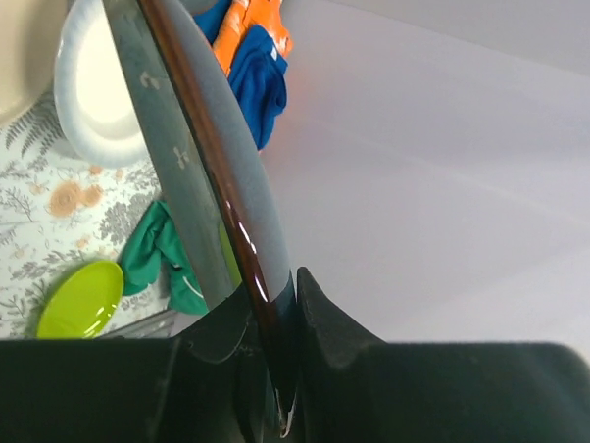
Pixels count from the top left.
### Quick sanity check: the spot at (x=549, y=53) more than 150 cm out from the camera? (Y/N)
N

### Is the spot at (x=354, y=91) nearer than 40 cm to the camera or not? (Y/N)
N

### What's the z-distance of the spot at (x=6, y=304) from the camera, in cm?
42.2 cm

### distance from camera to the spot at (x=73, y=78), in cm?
35.5 cm

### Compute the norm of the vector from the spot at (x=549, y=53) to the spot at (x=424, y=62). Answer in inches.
8.3 in

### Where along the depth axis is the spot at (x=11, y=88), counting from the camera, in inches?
13.0 in

